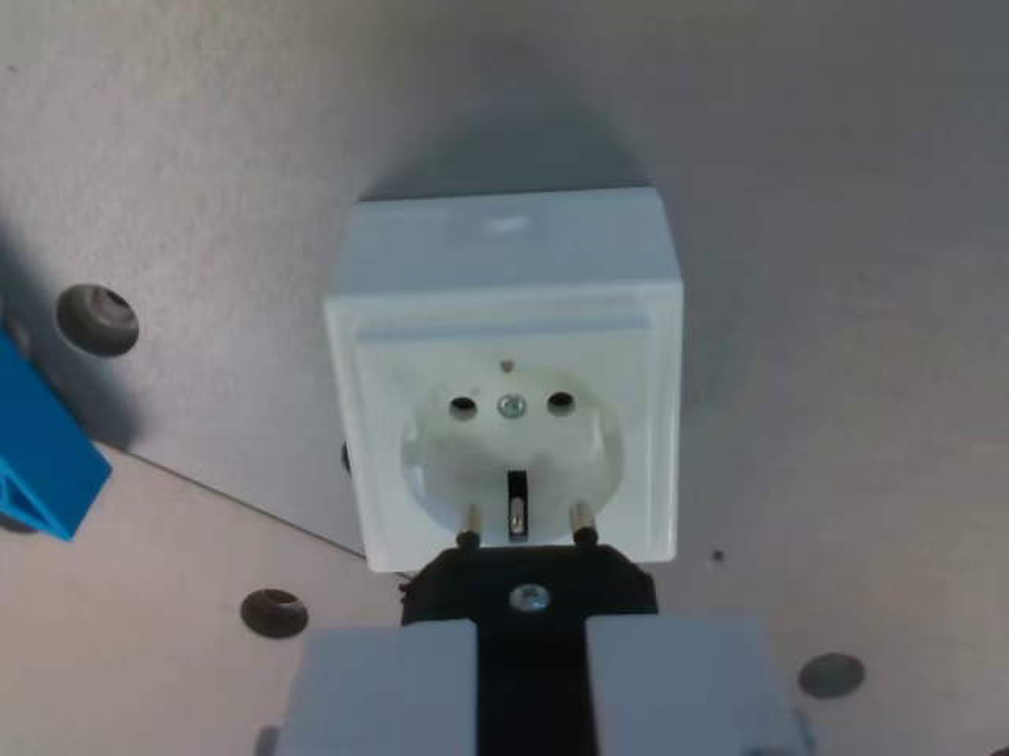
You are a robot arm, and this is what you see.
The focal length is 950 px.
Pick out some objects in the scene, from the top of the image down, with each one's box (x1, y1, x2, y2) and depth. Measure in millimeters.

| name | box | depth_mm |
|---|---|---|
| white power socket | [325, 189, 683, 572] | 157 |
| blue plastic part | [0, 332, 110, 540] | 207 |

